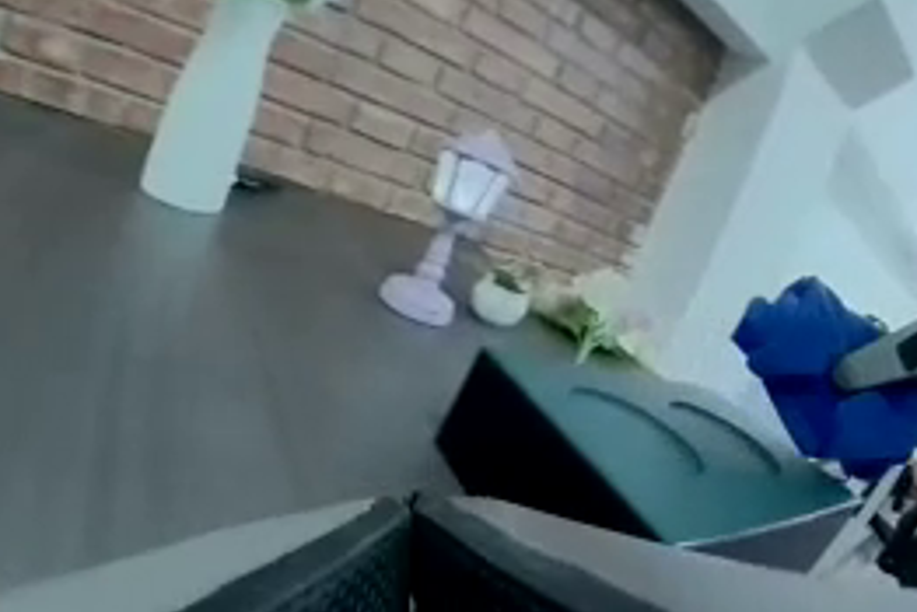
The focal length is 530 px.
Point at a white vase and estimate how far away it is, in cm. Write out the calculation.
Location: (208, 120)
Edges: (175, 83), (255, 110)
Apparent span = sqrt((255 - 175)^2 + (110 - 83)^2) = 84 px
Real span: about 8.4 cm
Distance from the camera = focal length * real span / apparent span = 530 * 8.4 / 84 = 53.0 cm
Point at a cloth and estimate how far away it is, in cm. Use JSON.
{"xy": [789, 337], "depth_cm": 29.5}
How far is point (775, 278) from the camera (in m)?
1.227
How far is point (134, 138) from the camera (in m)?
0.711
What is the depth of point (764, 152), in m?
1.048
